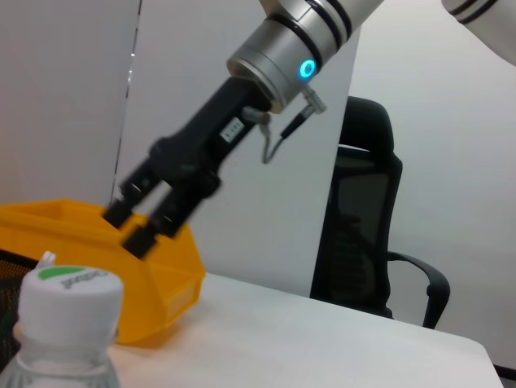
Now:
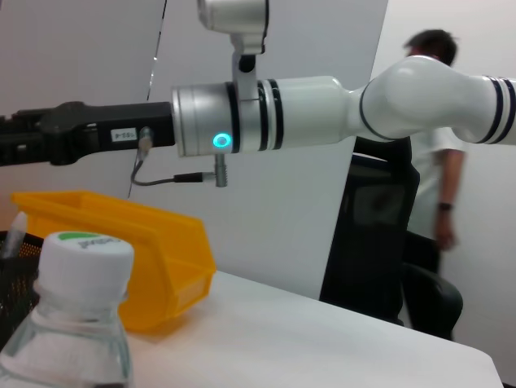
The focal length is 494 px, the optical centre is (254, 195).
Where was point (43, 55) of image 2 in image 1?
[14, 61]
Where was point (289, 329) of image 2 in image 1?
[282, 330]
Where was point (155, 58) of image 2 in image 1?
[132, 54]
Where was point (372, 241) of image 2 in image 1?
[358, 231]
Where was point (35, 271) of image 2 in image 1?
[17, 292]
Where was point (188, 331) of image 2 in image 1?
[180, 339]
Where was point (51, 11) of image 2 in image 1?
[20, 15]
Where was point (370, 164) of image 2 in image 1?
[354, 155]
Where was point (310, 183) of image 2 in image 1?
[296, 180]
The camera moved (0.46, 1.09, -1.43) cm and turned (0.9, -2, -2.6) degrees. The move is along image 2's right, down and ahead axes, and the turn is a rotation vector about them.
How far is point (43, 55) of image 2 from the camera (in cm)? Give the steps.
In image 1: (14, 61)
Lens distortion: small
Without the rotation = (14, 61) rotated by (-0.9, 2, 2.6) degrees = (42, 61)
Parallax in y = 61 - 55 = 6 px, too small to triangulate
Depth by eye ≈ 63.3 cm
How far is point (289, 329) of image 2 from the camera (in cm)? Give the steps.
In image 1: (282, 330)
Lens distortion: small
Without the rotation = (282, 330) rotated by (-0.9, 2, 2.6) degrees = (293, 340)
Parallax in y = 340 - 329 = 11 px
Pixels from centre = 340 - 195 = 145 px
Depth = (focal length * move down - pixels from centre * move ahead) / parallax = (494 * 1.09 - 145 * (-1.43)) / 11 = (538.46 - (-207.35)) / 11 = 745.81 / 11 = 67.8 cm
